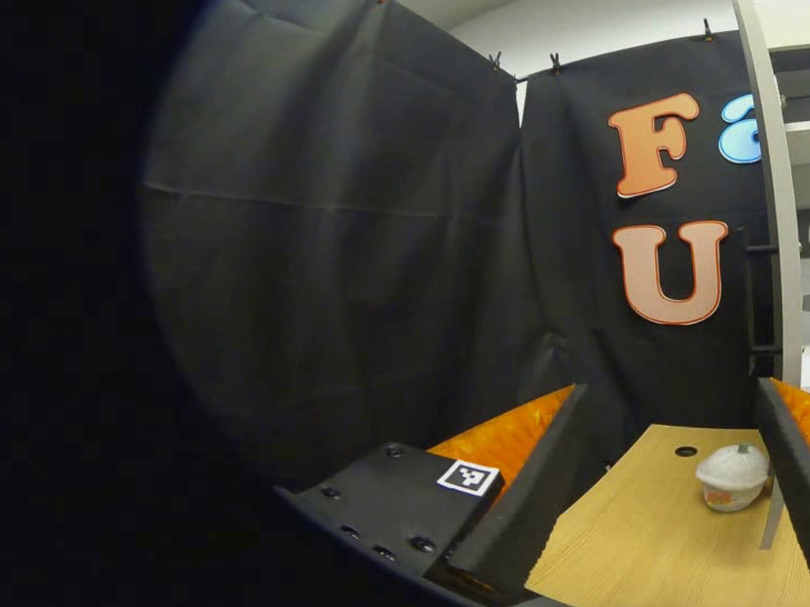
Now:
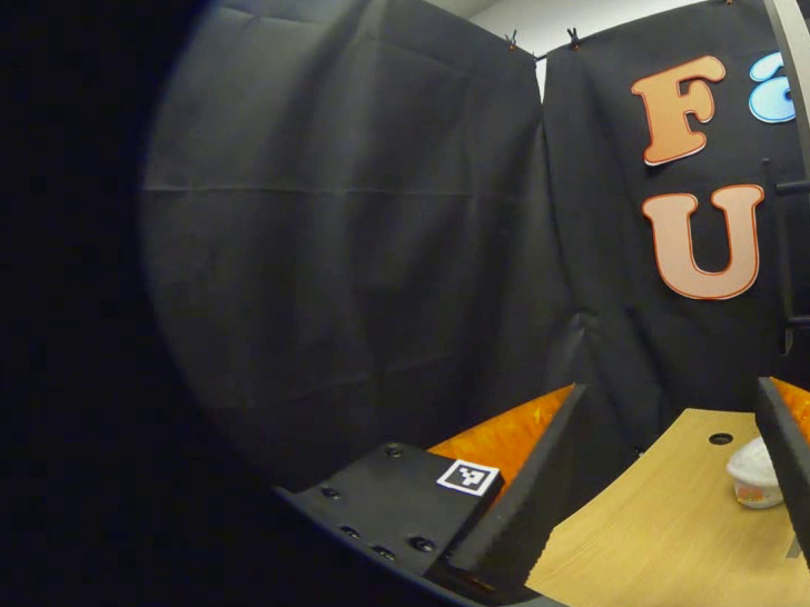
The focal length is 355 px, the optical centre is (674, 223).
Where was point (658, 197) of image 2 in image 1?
[628, 228]
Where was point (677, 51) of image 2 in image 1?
[654, 86]
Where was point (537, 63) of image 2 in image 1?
[518, 86]
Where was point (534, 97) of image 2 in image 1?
[513, 120]
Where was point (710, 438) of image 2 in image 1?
[676, 451]
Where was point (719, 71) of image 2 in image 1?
[693, 110]
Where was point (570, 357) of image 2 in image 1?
[540, 375]
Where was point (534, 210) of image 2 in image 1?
[509, 233]
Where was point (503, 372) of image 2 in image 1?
[478, 388]
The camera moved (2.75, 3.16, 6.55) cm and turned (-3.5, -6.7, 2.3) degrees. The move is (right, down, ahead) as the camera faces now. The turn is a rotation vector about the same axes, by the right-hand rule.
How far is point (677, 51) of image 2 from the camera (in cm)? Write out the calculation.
In image 1: (654, 86)
Lens distortion: too large to triangulate
Estimated depth ≈ 91.5 cm
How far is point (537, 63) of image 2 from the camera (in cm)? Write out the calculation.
In image 1: (518, 86)
Lens distortion: too large to triangulate
Estimated depth ≈ 107.4 cm
